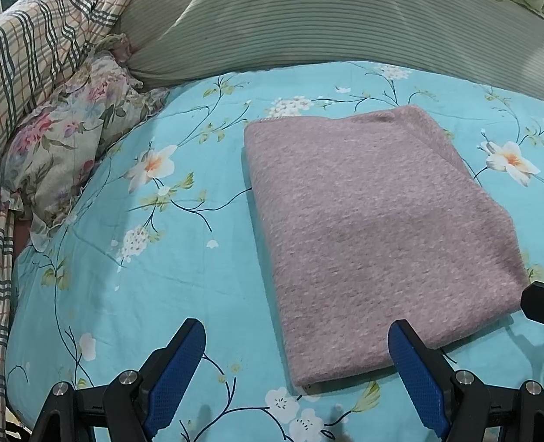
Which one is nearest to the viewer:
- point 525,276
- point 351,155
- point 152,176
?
point 525,276

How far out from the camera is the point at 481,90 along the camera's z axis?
392 mm

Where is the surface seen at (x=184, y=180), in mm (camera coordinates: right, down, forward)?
(-129, -61, 379)

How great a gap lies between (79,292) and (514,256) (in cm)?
49.8

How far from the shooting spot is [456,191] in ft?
0.72

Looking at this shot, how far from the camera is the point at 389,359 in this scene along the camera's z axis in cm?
16.4

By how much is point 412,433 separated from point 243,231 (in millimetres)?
260

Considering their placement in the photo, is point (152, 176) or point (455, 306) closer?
point (455, 306)

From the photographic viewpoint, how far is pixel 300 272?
0.21m

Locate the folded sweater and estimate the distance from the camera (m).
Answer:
[371, 236], 0.217 m

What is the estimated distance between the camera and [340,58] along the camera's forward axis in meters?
0.49

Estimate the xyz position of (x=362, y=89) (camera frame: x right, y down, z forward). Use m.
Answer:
(0.163, -0.253, 0.445)

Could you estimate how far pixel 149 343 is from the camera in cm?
22.7

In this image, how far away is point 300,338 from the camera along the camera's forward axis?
0.18 metres

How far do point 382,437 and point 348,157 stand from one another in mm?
273

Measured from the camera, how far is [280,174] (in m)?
0.28

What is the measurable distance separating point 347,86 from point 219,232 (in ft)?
1.22

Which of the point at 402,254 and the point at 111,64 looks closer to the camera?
the point at 402,254
